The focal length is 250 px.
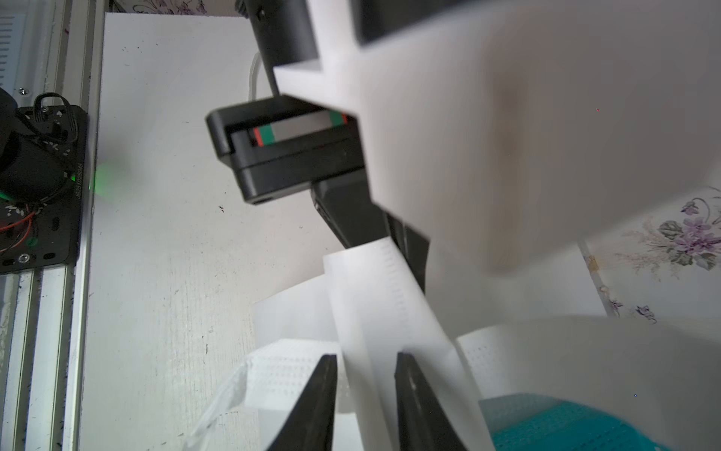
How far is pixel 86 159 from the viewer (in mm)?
329

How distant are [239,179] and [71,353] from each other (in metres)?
0.367

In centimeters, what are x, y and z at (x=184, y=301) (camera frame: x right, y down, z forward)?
(-21.6, 8.7, 30.5)

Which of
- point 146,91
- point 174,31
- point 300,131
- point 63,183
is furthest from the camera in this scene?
point 174,31

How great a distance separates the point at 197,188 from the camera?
34.5 cm

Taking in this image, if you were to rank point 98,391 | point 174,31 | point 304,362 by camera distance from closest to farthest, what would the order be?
1. point 304,362
2. point 98,391
3. point 174,31

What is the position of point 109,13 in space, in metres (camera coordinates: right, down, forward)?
(-0.397, -0.306, 0.395)

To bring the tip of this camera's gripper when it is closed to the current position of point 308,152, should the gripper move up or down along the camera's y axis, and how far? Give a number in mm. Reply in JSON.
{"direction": "up", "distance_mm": 72}

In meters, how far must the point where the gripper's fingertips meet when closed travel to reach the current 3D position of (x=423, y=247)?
0.049

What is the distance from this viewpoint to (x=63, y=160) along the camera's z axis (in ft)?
1.020

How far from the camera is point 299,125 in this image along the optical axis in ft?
0.270

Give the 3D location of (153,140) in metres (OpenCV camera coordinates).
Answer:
(-0.294, -0.108, 0.353)

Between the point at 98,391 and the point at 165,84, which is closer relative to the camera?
the point at 98,391

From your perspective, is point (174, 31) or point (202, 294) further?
point (174, 31)

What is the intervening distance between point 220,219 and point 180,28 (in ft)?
1.042

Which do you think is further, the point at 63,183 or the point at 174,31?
the point at 174,31

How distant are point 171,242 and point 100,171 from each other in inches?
5.16

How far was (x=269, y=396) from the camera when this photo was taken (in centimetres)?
10.1

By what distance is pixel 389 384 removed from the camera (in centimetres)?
9.0

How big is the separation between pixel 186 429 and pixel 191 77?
0.439 metres

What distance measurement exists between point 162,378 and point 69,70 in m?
0.420

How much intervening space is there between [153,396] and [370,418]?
0.316 meters

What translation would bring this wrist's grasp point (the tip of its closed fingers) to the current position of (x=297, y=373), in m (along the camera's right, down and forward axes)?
(-0.027, 0.005, 0.006)

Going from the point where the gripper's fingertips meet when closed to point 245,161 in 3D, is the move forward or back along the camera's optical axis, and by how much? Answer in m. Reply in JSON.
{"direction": "back", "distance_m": 0.017}

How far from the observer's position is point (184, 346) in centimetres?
29.3

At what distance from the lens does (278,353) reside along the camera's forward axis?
10.8 centimetres

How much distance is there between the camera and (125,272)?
0.303m
